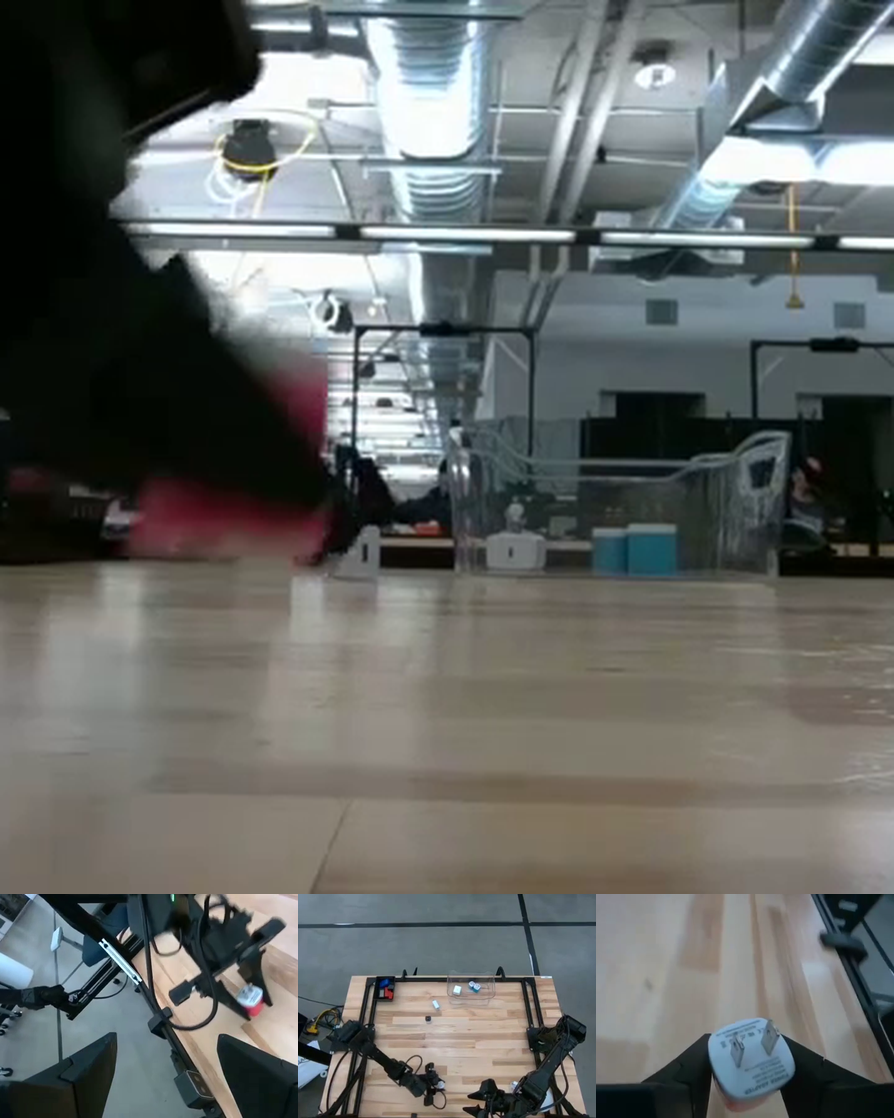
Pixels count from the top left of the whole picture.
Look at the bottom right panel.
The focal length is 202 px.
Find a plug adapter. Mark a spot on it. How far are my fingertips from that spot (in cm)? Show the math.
Where the fingertips would meet: at (745, 1043), depth ≈ 11.0 cm
Plug adapter: at (750, 1059), depth ≈ 7.4 cm
Forward = object depth - fingertip depth = 7.4 - 11.0 = -3.6 cm
Right of the fingertips ≈ -0.1 cm
Down from the fingertips ≈ 0.0 cm
Straight-line distance = √(forward² + right² + down²) = √((-3.6)² + (-0.1)² + 0.0²) = 3.6 cm
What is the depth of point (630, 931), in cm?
20.0
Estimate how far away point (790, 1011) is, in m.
0.178
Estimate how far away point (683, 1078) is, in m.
0.061
